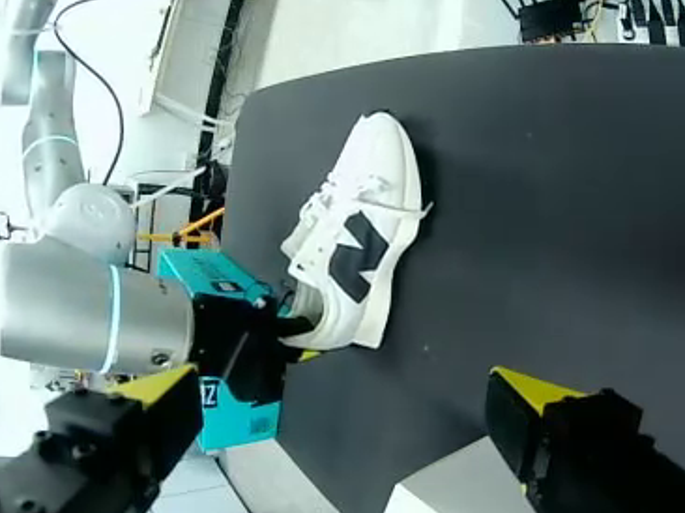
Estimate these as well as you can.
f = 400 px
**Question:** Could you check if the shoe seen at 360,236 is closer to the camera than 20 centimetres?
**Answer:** No.

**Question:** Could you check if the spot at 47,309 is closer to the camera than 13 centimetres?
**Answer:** No.

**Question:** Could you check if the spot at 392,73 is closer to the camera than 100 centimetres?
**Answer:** Yes.

